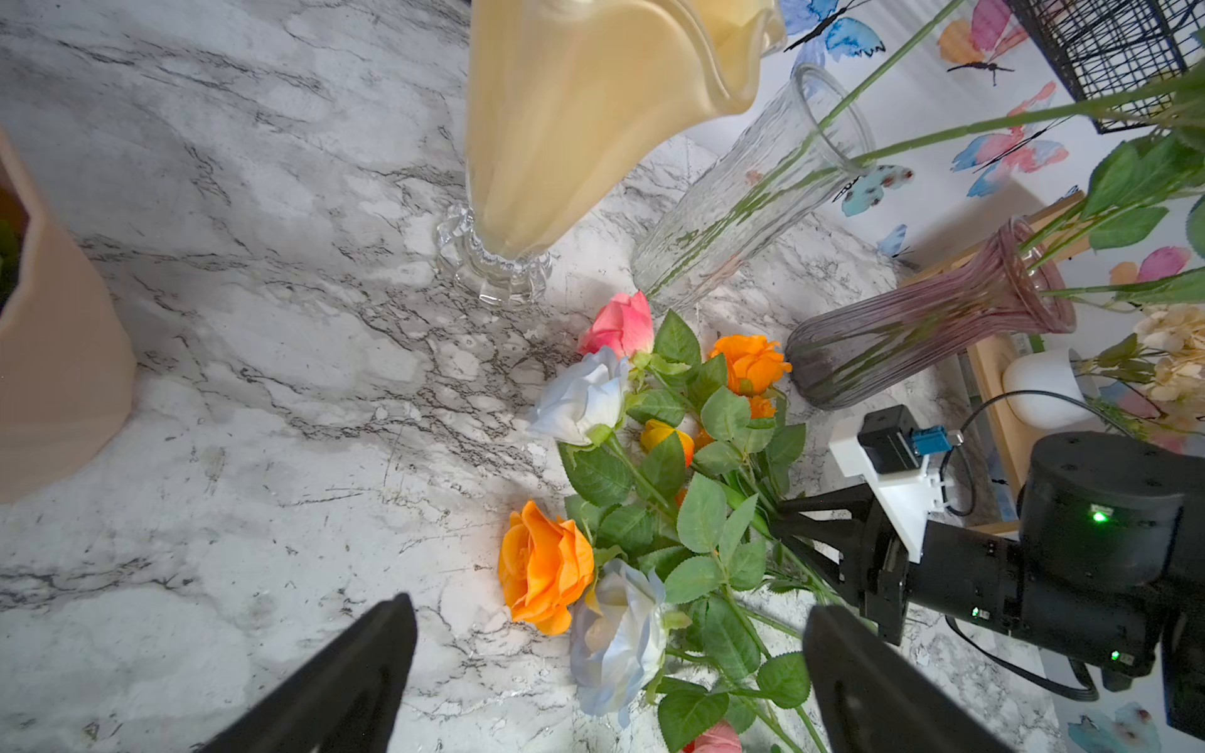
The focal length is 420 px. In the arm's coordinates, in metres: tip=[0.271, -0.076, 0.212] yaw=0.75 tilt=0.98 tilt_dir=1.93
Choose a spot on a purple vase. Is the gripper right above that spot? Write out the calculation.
Purple vase: at (855, 349)
Where the gripper would land: (445, 595)
Gap right in the image ≈ 0.339 m
Gap up in the image ≈ 0.200 m
Image right, in the arm's axes = (cos(yaw), sin(yaw)) = (cos(0.75), sin(0.75)) = (0.732, 0.682)
Image up, in the arm's axes = (-sin(yaw), cos(yaw)) = (-0.682, 0.732)
Move = gap right × image right + gap up × image up = 0.339 × (0.732, 0.682) + 0.200 × (-0.682, 0.732) = (0.112, 0.378) m
Goal = tip + move = (0.271, -0.076) + (0.112, 0.378) = (0.383, 0.302) m
Distance to move = √(0.112² + 0.378²) = 0.394 m
Lined up (within 0.02 m)? 0.394 ≥ 0.02, so no
